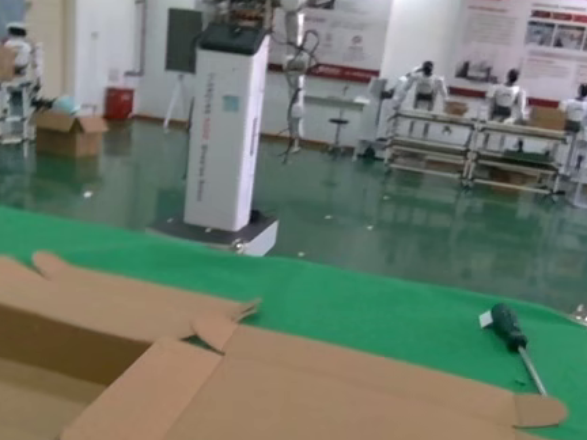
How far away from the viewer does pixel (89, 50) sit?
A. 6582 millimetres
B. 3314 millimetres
A
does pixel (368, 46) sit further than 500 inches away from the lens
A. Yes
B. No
B
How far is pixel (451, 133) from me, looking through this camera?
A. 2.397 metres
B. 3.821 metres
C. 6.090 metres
C
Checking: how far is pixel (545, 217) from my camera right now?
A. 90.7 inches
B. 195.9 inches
B
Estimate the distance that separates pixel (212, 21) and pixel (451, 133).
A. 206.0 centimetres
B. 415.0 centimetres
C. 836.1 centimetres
B
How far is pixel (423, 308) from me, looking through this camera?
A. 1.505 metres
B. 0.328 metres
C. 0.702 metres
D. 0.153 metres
C
